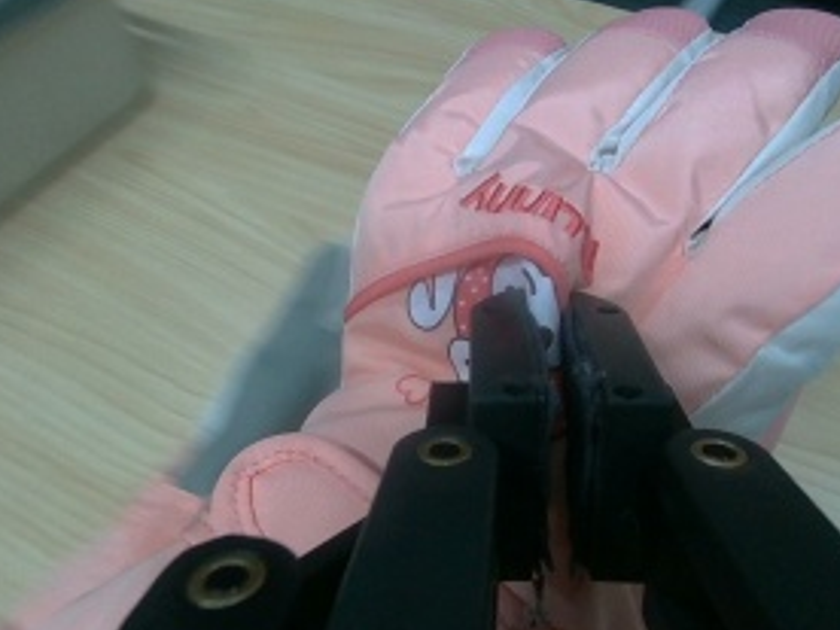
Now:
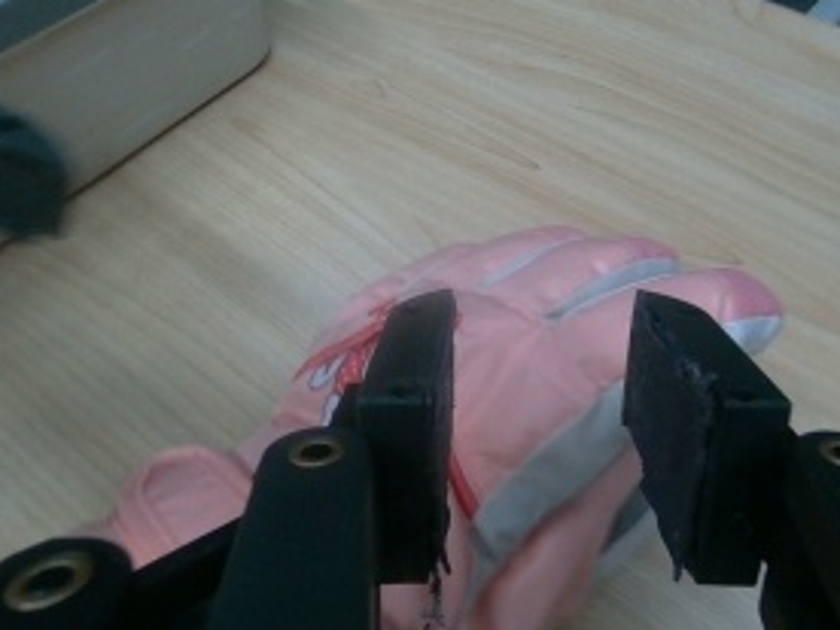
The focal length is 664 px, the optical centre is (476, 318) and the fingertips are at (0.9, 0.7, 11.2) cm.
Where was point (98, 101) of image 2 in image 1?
out of view
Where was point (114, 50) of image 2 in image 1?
out of view
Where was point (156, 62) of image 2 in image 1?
[39, 106]
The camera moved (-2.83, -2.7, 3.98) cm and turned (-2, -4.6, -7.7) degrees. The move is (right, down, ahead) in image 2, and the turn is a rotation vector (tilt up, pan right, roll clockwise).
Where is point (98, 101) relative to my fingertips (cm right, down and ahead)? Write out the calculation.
Match in image 1: out of view, so can't triangulate
Depth ≈ 28.0 cm
Right of the camera ≈ -16.1 cm
Down from the camera ≈ -9.2 cm
Offset = (right, down, depth) - fingertips = (-16.1, -9.2, 28.0) - (0.9, 0.7, 11.2) = (-17.0, -9.9, 16.8) cm
Is that point where the fingertips would close? no
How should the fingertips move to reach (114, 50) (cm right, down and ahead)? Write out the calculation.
Match in image 1: out of view, so can't triangulate
Depth ≈ 27.3 cm
Right of the camera ≈ -15.1 cm
Down from the camera ≈ -11.2 cm
Offset = (right, down, depth) - fingertips = (-15.1, -11.2, 27.3) - (0.9, 0.7, 11.2) = (-16.0, -11.9, 16.1) cm
Is that point where the fingertips would close? no
